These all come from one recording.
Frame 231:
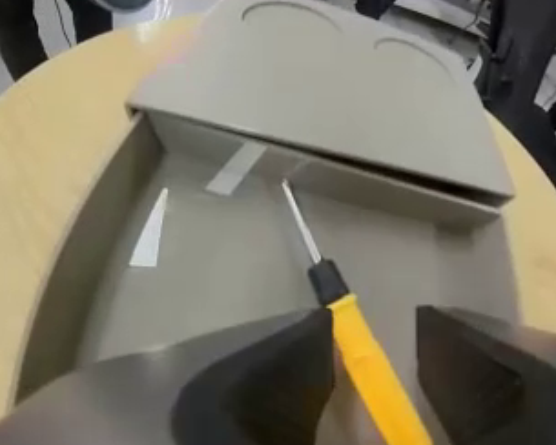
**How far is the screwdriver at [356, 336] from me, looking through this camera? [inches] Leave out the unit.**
4.9

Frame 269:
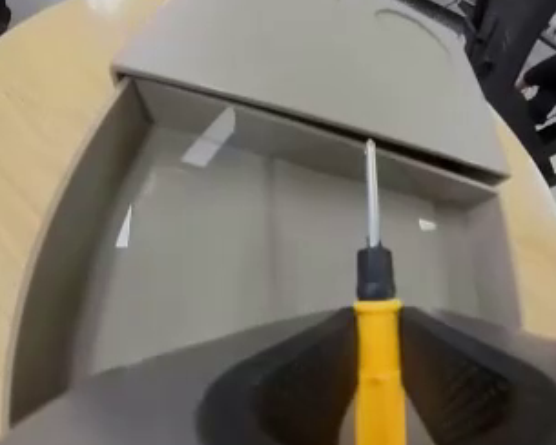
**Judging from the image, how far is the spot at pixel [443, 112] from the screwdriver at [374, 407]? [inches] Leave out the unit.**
6.7

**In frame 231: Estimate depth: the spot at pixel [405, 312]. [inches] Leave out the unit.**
5.6

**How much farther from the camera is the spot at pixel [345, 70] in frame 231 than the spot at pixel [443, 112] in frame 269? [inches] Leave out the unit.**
0.9

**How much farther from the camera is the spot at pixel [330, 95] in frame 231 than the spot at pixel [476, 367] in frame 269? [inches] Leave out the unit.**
3.7

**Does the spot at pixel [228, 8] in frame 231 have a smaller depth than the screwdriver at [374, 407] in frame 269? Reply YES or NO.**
NO

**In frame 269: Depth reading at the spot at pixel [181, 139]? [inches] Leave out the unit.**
5.9

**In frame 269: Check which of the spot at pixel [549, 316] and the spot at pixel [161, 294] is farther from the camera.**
spot at pixel [549, 316]

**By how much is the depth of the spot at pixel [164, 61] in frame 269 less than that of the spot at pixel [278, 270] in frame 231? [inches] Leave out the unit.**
1.3

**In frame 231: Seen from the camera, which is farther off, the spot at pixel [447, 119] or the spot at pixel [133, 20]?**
spot at pixel [133, 20]

